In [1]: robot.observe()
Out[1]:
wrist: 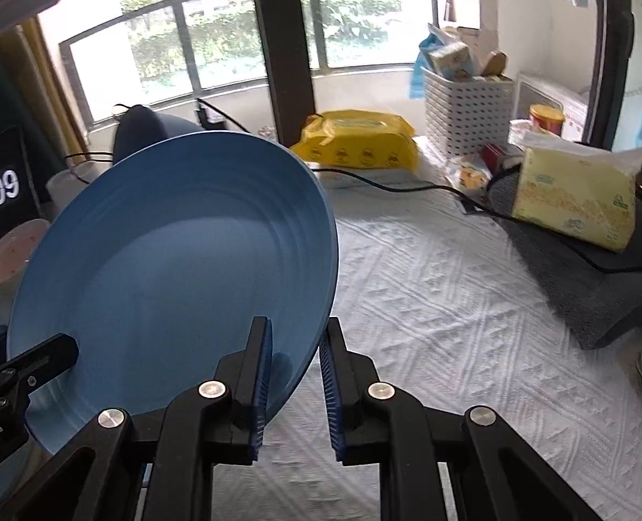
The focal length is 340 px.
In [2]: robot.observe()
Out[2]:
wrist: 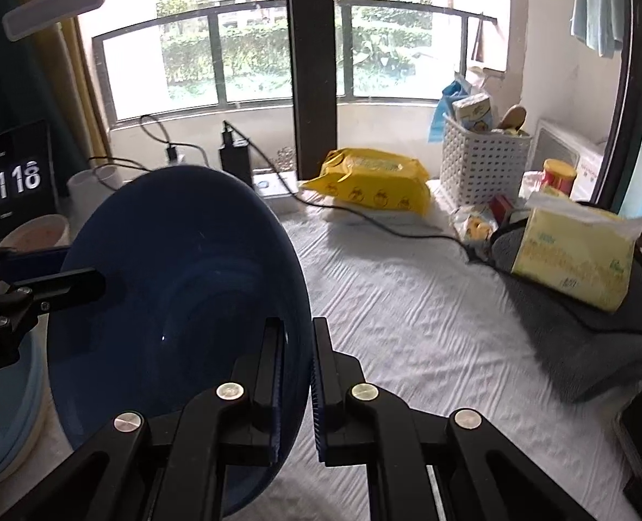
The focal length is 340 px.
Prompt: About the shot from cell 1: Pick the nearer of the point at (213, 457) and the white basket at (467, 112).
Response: the point at (213, 457)

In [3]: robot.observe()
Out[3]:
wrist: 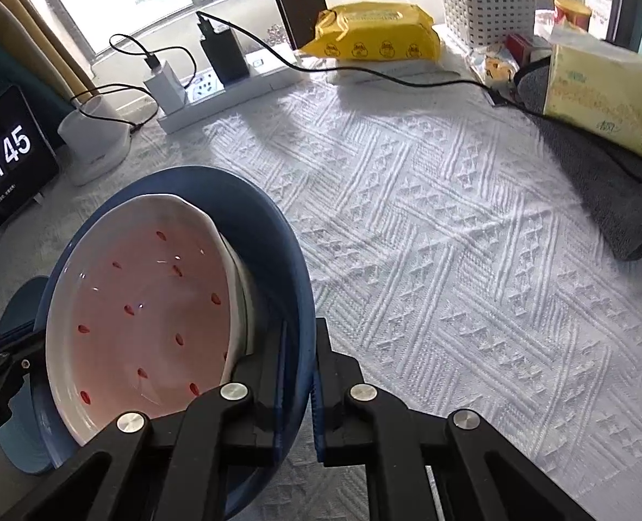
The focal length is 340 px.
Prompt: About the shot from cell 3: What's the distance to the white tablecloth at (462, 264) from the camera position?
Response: 216 mm

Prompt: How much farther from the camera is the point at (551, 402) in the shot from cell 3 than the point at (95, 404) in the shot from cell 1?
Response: 32 mm

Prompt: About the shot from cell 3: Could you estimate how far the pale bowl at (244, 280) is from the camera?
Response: 115 mm

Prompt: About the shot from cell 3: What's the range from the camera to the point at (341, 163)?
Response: 282 mm

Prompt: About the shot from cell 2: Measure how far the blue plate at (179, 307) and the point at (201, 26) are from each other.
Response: 1943 mm

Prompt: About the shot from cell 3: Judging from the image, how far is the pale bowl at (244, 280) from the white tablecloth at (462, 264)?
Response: 159 mm

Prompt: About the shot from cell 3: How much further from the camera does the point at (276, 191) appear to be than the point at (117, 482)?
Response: 237 mm

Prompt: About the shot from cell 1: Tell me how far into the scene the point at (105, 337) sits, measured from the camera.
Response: 146 mm

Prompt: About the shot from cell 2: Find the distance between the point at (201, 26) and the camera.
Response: 1450 mm

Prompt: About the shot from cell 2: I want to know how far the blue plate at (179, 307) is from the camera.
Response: 160 mm

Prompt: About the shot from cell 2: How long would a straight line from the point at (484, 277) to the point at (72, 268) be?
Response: 352 mm

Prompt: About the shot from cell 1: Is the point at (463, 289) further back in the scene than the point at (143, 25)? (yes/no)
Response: no

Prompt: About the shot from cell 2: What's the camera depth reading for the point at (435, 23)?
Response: 1554 mm

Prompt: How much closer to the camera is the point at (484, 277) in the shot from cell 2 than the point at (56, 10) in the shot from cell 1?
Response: 713 mm

